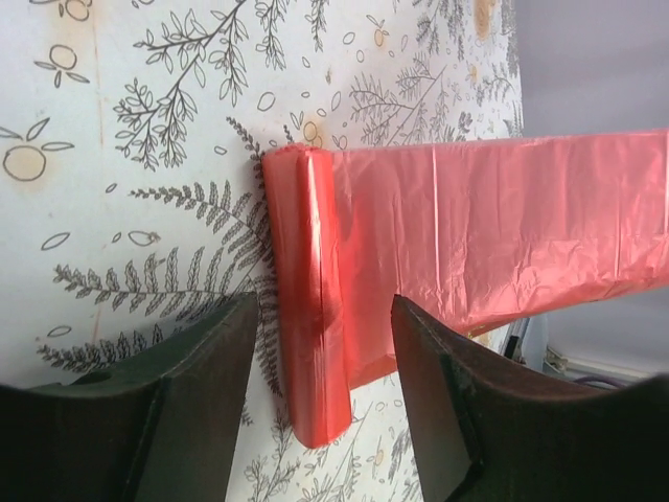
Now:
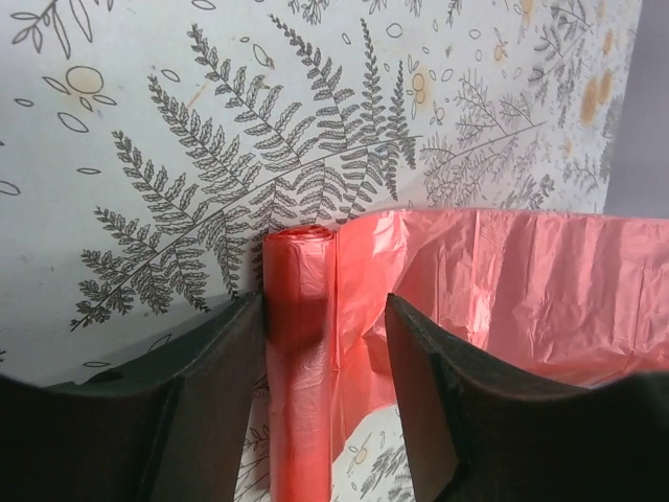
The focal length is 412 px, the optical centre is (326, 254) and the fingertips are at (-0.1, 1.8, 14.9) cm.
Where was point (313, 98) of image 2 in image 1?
[212, 232]
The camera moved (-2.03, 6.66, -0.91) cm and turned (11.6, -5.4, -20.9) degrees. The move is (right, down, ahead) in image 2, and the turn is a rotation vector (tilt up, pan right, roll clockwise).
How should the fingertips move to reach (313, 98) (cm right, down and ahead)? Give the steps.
Match in image 1: (212, 232)
Lens distortion: small
With the camera's turn undone = (212, 232) rotated by (-11.6, 5.4, 20.9) degrees = (252, 282)
Shift in y = 282 - 98 = 184 px
Pixels from centre = 282 - 254 = 28 px
Depth = (focal length * move down - pixels from centre * move ahead) / shift = (412 * 6.66 - 28 * (-0.91)) / 184 = (2743.92 - (-25.48)) / 184 = 2769.4 / 184 = 15.1 cm
Right of the camera = (x - centre x) * depth / focal length = (313 - 326) * 15.1 / 412 = -0.5 cm
Down from the camera = (y - centre y) * depth / focal length = (98 - 254) * 15.1 / 412 = -5.7 cm
From the fingertips = (right, down, depth) - fingertips = (-0.5, -5.7, 15.1) - (-0.1, 1.8, 14.9) = (-0.4, -7.5, 0.2) cm
Between the fingers? no
